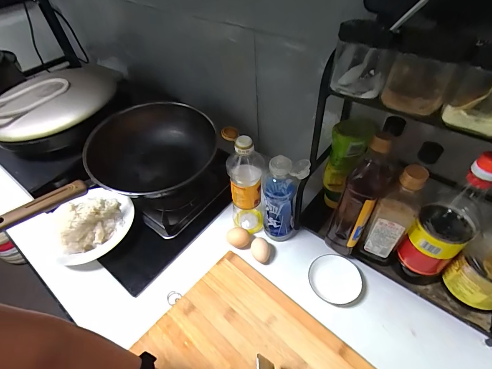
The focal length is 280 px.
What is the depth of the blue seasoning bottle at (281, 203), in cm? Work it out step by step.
Edge pixels: (279, 155), (279, 241)
Real size ≈ 17.7 cm
Size in the image = 241 - 155 = 86 px
Distance = focal length · real size / size in the image = 280 · 17.7 / 86 = 57.6 cm
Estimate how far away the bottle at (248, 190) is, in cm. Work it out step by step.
Edge pixels: (245, 135), (245, 229)
Real size ≈ 19.7 cm
Size in the image = 229 - 135 = 94 px
Distance = focal length · real size / size in the image = 280 · 19.7 / 94 = 58.7 cm
